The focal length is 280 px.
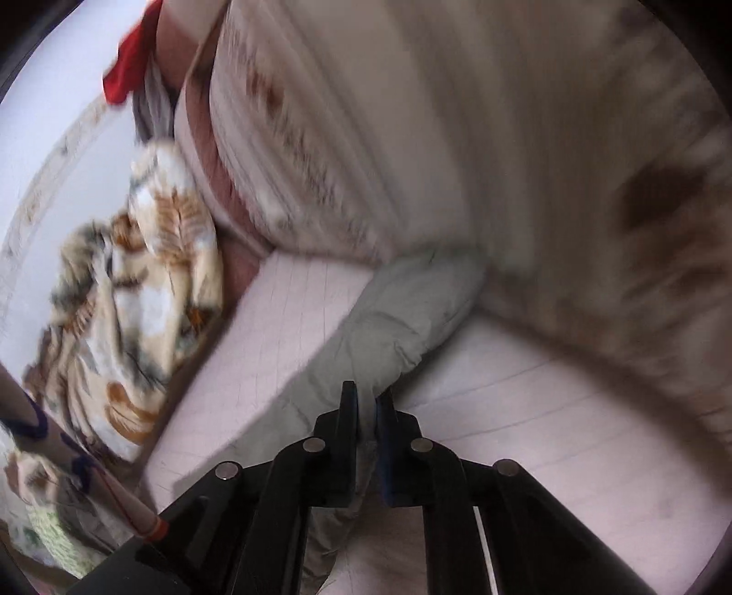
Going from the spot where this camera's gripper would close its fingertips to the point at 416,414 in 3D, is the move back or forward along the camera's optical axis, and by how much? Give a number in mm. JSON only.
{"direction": "forward", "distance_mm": 81}

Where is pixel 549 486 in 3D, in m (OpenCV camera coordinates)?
(0.122, 0.112, 0.128)

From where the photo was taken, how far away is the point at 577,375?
0.153 m

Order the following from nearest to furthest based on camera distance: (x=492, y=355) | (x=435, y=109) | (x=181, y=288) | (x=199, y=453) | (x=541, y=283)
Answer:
(x=435, y=109) → (x=541, y=283) → (x=492, y=355) → (x=199, y=453) → (x=181, y=288)

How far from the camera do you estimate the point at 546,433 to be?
14.8 cm

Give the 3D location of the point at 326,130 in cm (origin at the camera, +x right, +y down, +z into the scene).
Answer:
(-2.5, -12.6, 16.0)

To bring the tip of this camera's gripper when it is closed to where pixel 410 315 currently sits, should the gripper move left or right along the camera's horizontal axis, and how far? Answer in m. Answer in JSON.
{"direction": "right", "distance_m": 0.026}

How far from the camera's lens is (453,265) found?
0.157 metres

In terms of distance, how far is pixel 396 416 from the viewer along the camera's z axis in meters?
0.090

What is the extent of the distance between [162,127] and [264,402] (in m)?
0.547

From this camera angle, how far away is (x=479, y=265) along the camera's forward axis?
5.93 inches

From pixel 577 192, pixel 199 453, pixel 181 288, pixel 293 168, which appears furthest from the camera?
pixel 181 288

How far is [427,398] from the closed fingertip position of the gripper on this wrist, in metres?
0.101

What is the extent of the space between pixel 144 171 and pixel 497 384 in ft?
1.950

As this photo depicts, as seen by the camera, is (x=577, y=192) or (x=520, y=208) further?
(x=520, y=208)

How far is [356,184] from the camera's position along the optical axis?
19.0cm

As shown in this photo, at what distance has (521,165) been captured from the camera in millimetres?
88

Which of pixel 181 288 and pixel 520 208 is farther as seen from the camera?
pixel 181 288

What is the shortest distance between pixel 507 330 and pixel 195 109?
507 mm

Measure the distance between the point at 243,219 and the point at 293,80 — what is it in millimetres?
326

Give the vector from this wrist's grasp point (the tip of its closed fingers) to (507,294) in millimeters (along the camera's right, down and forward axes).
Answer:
(89, -50, 29)

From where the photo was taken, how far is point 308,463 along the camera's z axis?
0.066 m

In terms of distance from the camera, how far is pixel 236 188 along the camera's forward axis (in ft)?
1.212

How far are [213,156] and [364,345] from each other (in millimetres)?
404

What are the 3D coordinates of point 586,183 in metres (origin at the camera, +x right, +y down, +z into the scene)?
(0.083, -0.049, 0.070)

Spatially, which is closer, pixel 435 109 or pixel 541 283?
pixel 435 109

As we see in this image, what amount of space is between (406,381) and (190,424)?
35.4 centimetres
